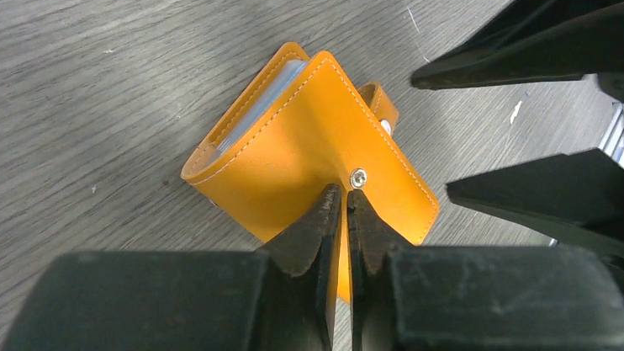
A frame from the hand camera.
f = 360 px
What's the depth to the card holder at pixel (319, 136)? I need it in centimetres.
~13.9cm
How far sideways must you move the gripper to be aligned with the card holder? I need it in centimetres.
0.8cm to the left
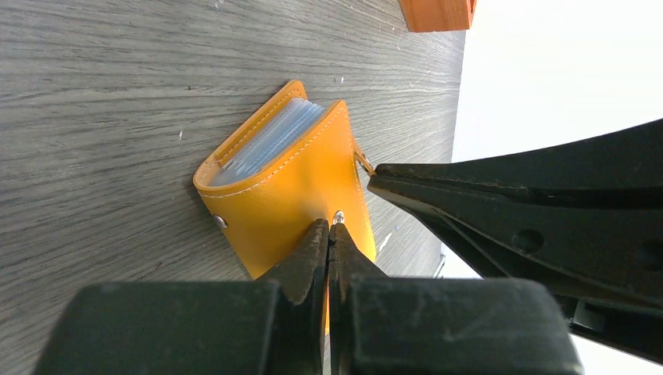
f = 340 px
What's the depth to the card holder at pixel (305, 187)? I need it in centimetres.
~13.1cm
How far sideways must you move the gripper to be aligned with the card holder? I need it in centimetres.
0.8cm to the left
